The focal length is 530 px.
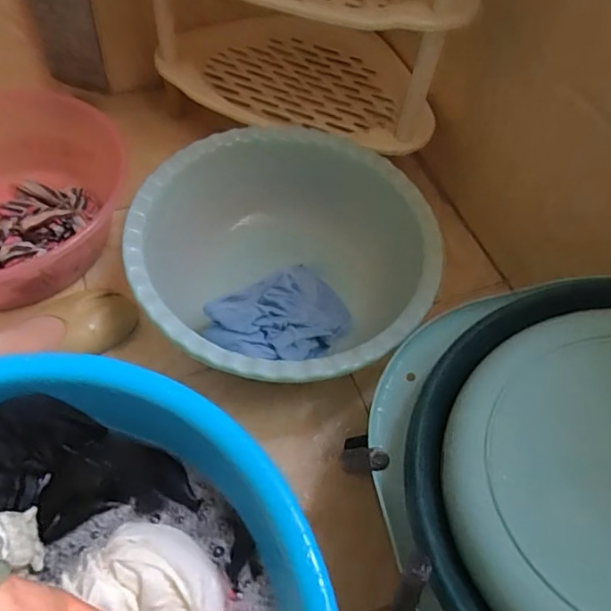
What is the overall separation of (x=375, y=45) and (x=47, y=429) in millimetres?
833

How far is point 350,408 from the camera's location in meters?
0.669

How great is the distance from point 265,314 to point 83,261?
267 millimetres

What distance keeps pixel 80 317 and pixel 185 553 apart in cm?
32.0

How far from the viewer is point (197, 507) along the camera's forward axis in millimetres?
495

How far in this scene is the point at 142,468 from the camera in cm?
52.0

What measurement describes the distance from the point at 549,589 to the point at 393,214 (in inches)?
18.02

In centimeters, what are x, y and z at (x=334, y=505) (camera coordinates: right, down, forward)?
(3.1, 22.1, 62.2)

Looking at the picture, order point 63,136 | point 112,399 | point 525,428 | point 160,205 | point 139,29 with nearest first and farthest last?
1. point 525,428
2. point 112,399
3. point 160,205
4. point 63,136
5. point 139,29

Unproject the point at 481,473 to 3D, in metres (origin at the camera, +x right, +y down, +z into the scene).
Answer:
(0.136, 0.128, 0.434)

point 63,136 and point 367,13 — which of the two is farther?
point 63,136

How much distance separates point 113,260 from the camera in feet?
2.534

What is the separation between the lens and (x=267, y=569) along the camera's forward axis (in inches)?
18.51

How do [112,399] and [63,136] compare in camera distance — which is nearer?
[112,399]

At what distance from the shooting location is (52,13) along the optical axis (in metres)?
0.752

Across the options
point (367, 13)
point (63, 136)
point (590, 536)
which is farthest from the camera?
point (63, 136)

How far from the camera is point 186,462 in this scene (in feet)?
1.694

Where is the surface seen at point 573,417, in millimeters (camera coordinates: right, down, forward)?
(209, 86, 435)

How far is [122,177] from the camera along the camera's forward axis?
77.1 centimetres

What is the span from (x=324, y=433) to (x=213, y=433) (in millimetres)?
214

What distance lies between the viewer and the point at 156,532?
474mm

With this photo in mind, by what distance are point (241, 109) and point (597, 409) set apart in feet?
2.086

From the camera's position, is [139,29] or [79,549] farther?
[139,29]
